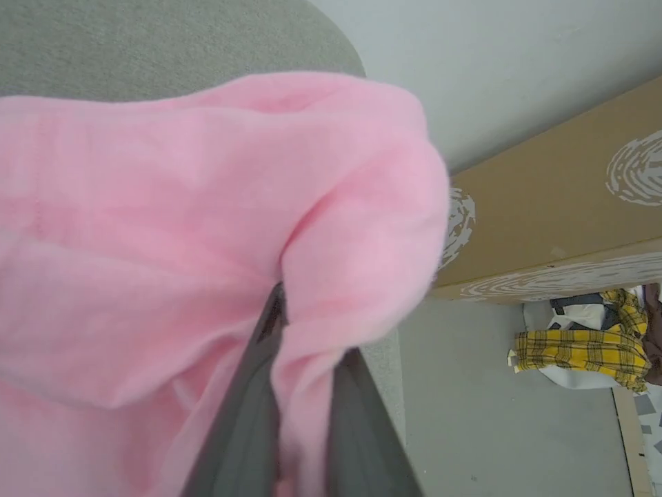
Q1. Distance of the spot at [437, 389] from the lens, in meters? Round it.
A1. 0.83 m.

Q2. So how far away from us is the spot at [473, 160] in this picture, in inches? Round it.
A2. 32 in.

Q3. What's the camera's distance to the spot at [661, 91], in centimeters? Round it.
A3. 52 cm.

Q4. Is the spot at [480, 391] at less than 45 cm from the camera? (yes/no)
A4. No.

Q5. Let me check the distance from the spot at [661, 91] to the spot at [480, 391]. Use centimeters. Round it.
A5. 74 cm.

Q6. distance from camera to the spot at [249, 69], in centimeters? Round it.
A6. 24 cm.

